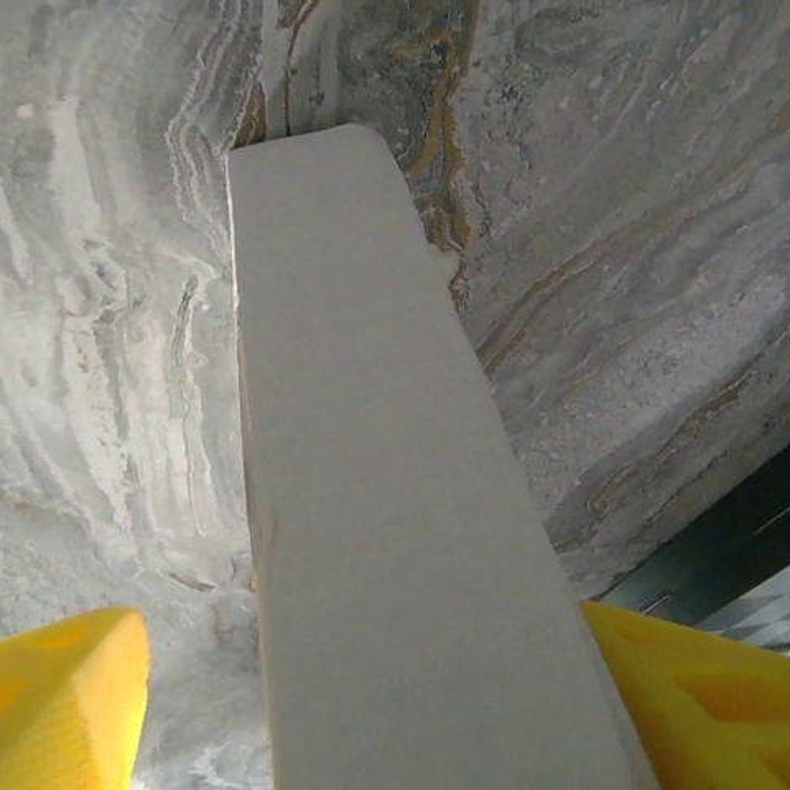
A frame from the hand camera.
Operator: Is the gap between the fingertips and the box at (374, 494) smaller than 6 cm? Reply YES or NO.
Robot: YES
